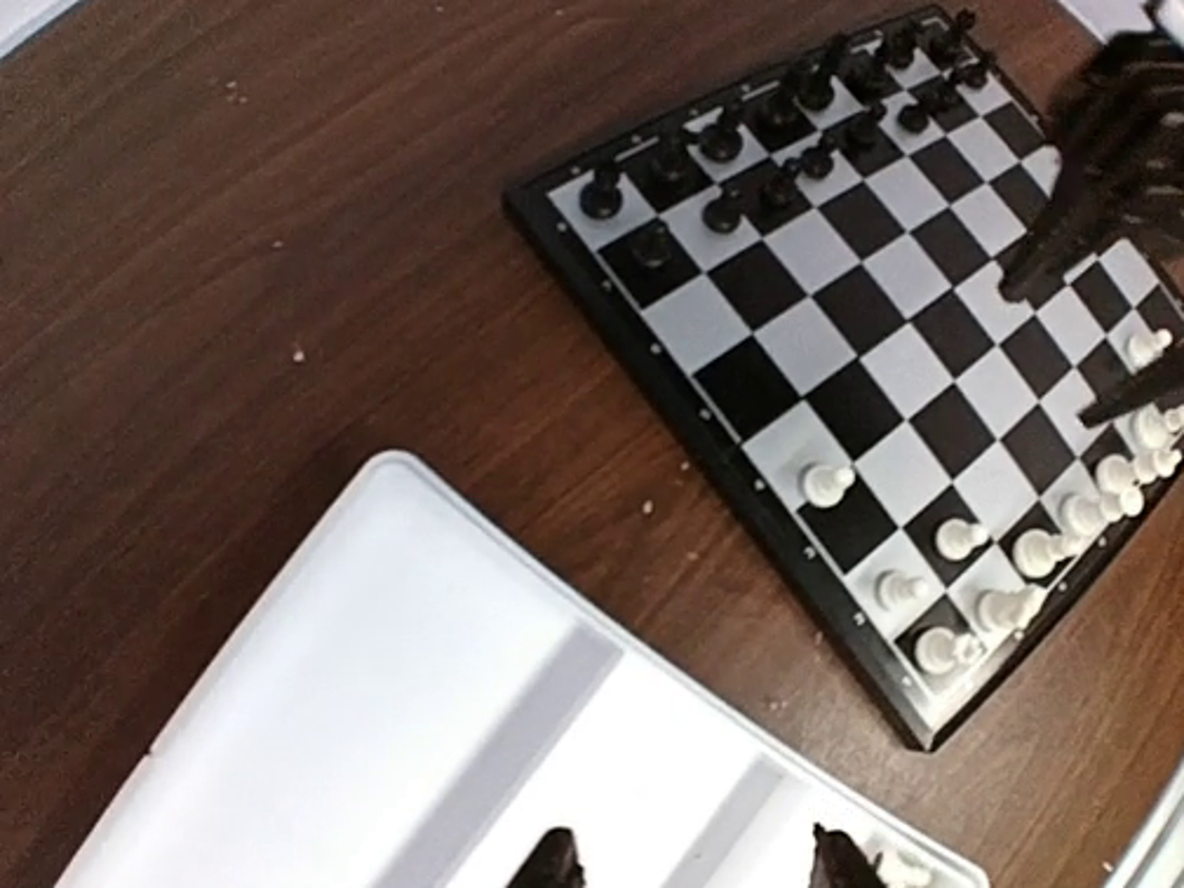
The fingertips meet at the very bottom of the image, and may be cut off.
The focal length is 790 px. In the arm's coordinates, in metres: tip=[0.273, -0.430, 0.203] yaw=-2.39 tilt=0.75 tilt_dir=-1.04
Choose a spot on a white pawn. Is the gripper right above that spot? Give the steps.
White pawn: pixel (823, 480)
Spot straight below the gripper: (592, 754)
Offset right in the picture ≈ 0.083 m
Offset up in the picture ≈ 0.102 m
Picture right, in the arm's axes = (cos(yaw), sin(yaw)) = (cos(-2.39), sin(-2.39)) = (-0.731, -0.683)
Picture up, in the arm's axes = (-sin(yaw), cos(yaw)) = (0.683, -0.731)
Move = offset right * picture right + offset up * picture up = 0.083 * (-0.731, -0.683) + 0.102 * (0.683, -0.731) = (0.009, -0.131) m
New position = tip + move = (0.273, -0.430) + (0.009, -0.131) = (0.282, -0.561) m
Distance to move = sqrt(0.009^2 + (-0.131)^2) = 0.131 m
Lined up (within 0.02 m)? 0.131 >= 0.02, so no
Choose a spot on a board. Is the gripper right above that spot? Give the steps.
Board: pixel (839, 332)
Spot straight below the gripper: (592, 754)
Offset right in the picture ≈ 0.093 m
Offset up in the picture ≈ 0.166 m
Picture right, in the arm's axes = (cos(yaw), sin(yaw)) = (cos(-2.39), sin(-2.39)) = (-0.731, -0.683)
Picture up, in the arm's axes = (-sin(yaw), cos(yaw)) = (0.683, -0.731)
Move = offset right * picture right + offset up * picture up = 0.093 * (-0.731, -0.683) + 0.166 * (0.683, -0.731) = (0.045, -0.185) m
New position = tip + move = (0.273, -0.430) + (0.045, -0.185) = (0.318, -0.615) m
Distance to move = sqrt(0.045^2 + (-0.185)^2) = 0.190 m
Lined up (within 0.02 m)? 0.190 >= 0.02, so no
